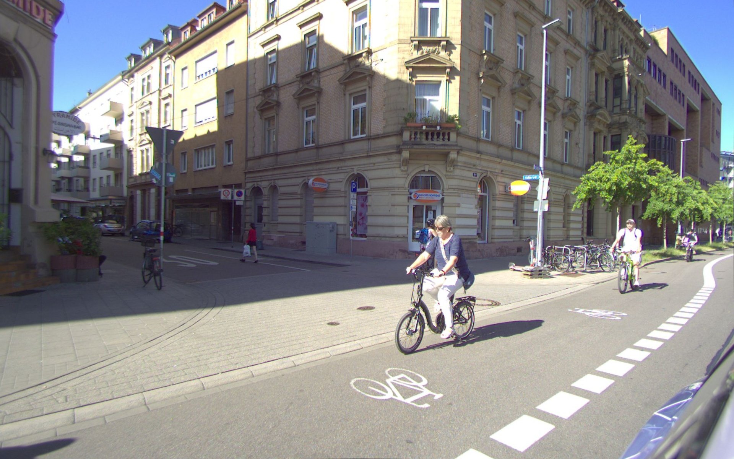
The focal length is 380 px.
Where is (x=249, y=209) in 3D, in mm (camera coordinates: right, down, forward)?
(-7046, -976, 23736)

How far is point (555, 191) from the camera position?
21889 mm

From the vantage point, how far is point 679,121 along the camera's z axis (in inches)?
1628

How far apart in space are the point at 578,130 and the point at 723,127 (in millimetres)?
55188

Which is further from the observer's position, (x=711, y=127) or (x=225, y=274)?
(x=711, y=127)

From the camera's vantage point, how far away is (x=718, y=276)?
12883mm

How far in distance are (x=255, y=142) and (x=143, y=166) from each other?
59.7ft

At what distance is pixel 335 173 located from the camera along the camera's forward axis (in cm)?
1871

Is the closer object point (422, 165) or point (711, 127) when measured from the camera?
point (422, 165)

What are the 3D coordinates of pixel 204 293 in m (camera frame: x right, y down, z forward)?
(-3.46, 1.45, 8.33)

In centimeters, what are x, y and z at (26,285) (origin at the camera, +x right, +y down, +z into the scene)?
(-698, 121, 789)

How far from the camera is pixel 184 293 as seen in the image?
8148mm

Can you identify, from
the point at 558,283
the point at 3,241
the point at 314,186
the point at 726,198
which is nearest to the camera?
the point at 3,241

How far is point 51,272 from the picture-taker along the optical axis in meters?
8.82

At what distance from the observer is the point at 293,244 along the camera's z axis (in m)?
20.6

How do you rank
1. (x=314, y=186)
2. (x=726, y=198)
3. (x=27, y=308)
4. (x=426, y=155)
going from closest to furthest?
(x=27, y=308)
(x=426, y=155)
(x=314, y=186)
(x=726, y=198)

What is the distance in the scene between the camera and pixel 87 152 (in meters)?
47.0

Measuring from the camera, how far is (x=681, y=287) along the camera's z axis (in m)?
10.2

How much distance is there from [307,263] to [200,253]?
6.09m

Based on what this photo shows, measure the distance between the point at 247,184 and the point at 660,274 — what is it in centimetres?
2105

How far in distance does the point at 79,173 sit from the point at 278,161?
38.8 meters

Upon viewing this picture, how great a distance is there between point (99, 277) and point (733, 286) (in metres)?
16.8

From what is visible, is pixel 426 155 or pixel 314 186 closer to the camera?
pixel 426 155
